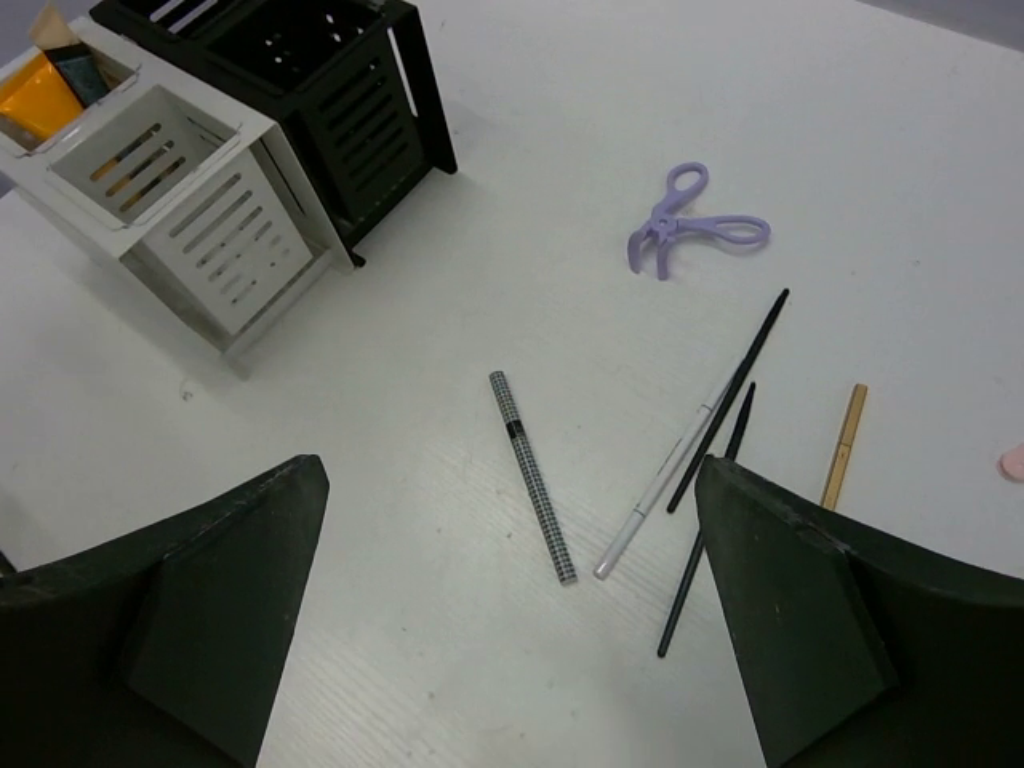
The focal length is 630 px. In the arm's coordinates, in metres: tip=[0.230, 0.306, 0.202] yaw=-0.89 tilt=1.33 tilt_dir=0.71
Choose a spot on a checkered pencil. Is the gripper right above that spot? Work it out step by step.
Checkered pencil: pixel (532, 476)
Spot straight below the gripper: (556, 596)
Gap right in the picture ~ -0.011 m
Gap up in the picture ~ 0.063 m
Picture right, in the arm's axes = (cos(yaw), sin(yaw)) = (cos(-0.89), sin(-0.89)) = (0.629, -0.777)
Picture up, in the arm's axes = (-sin(yaw), cos(yaw)) = (0.777, 0.629)
Move = gap right * picture right + gap up * picture up = -0.011 * (0.629, -0.777) + 0.063 * (0.777, 0.629) = (0.042, 0.048) m
Goal = tip + move = (0.230, 0.306) + (0.042, 0.048) = (0.272, 0.354) m
Distance to move = sqrt(0.042**2 + 0.048**2) = 0.064 m
Lined up (within 0.02 m)? 0.064 >= 0.02, so no
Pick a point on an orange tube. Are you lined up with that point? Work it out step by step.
Orange tube: pixel (32, 100)
Spot straight below the gripper: (556, 596)
Gap right in the picture ~ -0.295 m
Gap up in the picture ~ 0.268 m
Picture right, in the arm's axes = (cos(yaw), sin(yaw)) = (cos(-0.89), sin(-0.89)) = (0.629, -0.777)
Picture up, in the arm's axes = (-sin(yaw), cos(yaw)) = (0.777, 0.629)
Move = gap right * picture right + gap up * picture up = -0.295 * (0.629, -0.777) + 0.268 * (0.777, 0.629) = (0.023, 0.398) m
Goal = tip + move = (0.230, 0.306) + (0.023, 0.398) = (0.253, 0.704) m
Distance to move = sqrt(0.023**2 + 0.398**2) = 0.399 m
Lined up (within 0.02 m)? 0.399 >= 0.02, so no
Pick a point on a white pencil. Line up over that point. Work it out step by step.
White pencil: pixel (656, 493)
Spot straight below the gripper: (556, 596)
Gap right in the picture ~ 0.056 m
Gap up in the picture ~ 0.051 m
Picture right, in the arm's axes = (cos(yaw), sin(yaw)) = (cos(-0.89), sin(-0.89)) = (0.629, -0.777)
Picture up, in the arm's axes = (-sin(yaw), cos(yaw)) = (0.777, 0.629)
Move = gap right * picture right + gap up * picture up = 0.056 * (0.629, -0.777) + 0.051 * (0.777, 0.629) = (0.075, -0.011) m
Goal = tip + move = (0.230, 0.306) + (0.075, -0.011) = (0.305, 0.295) m
Distance to move = sqrt(0.075**2 + (-0.011)**2) = 0.076 m
Lined up to begin with (within 0.02 m)? 0.076 >= 0.02, so no
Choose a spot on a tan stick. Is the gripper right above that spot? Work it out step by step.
Tan stick: pixel (844, 445)
Spot straight below the gripper: (556, 596)
Gap right in the picture ~ 0.157 m
Gap up in the picture ~ 0.073 m
Picture right, in the arm's axes = (cos(yaw), sin(yaw)) = (cos(-0.89), sin(-0.89)) = (0.629, -0.777)
Picture up, in the arm's axes = (-sin(yaw), cos(yaw)) = (0.777, 0.629)
Move = gap right * picture right + gap up * picture up = 0.157 * (0.629, -0.777) + 0.073 * (0.777, 0.629) = (0.155, -0.076) m
Goal = tip + move = (0.230, 0.306) + (0.155, -0.076) = (0.385, 0.230) m
Distance to move = sqrt(0.155**2 + (-0.076)**2) = 0.173 m
Lined up (within 0.02 m)? 0.173 >= 0.02, so no
